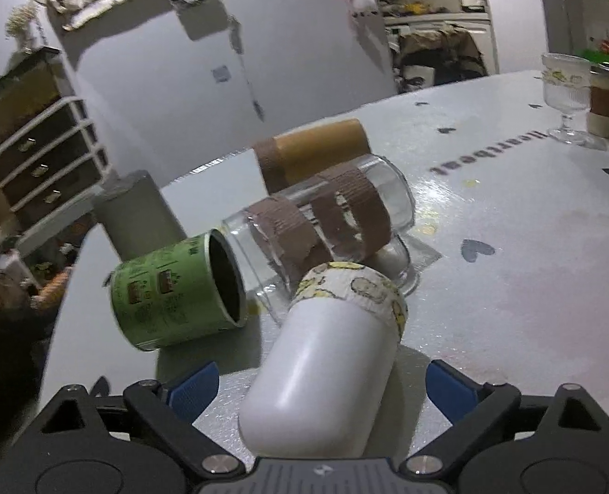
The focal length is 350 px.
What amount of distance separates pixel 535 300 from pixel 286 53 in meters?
1.19

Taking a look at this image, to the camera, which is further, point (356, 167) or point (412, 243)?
point (412, 243)

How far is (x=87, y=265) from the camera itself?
1.486ft

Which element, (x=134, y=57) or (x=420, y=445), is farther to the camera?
(x=134, y=57)

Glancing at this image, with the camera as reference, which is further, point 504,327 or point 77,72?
point 77,72

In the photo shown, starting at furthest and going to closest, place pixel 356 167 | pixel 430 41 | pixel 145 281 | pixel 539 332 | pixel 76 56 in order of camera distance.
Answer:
pixel 430 41 → pixel 76 56 → pixel 356 167 → pixel 145 281 → pixel 539 332

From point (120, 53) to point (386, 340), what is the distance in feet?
3.94

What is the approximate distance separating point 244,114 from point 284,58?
251 mm

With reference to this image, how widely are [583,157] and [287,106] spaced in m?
1.04

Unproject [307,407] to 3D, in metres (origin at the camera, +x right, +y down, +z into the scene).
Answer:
(0.001, 0.062, 0.125)

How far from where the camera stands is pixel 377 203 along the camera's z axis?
9.34 inches

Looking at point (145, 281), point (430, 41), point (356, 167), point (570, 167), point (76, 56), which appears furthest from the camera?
point (430, 41)

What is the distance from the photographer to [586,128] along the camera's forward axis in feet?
1.25

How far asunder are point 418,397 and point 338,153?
0.868ft

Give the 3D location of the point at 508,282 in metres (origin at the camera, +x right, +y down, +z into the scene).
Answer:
(0.146, 0.022, 0.216)

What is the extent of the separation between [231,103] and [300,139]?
0.90 metres

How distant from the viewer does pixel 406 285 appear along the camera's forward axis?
245 millimetres

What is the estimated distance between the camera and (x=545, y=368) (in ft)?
0.51

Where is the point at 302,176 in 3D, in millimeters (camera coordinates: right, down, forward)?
(-2, -75, 362)

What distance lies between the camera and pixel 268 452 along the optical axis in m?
0.12

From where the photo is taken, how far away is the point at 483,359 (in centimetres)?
17.6

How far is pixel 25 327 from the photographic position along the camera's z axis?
0.64 meters

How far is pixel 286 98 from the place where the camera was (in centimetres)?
118.2
